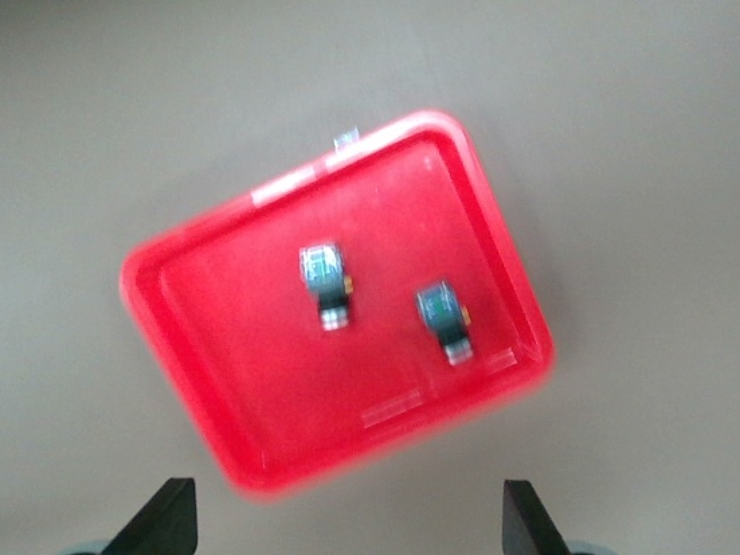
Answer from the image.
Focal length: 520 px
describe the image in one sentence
A slightly blurry view of a red tray on a plain grey surface, holding two small dark devices with clear and yellow parts, with two black gripper fingers at the bottom edge.
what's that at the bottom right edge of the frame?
It's a dark gripper finger.
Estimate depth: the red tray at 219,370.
19.9 in.
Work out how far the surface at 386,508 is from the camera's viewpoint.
20.7 in.
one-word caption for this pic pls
Tray
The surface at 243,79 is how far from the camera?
18.1 in.
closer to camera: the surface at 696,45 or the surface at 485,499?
The surface at 696,45.
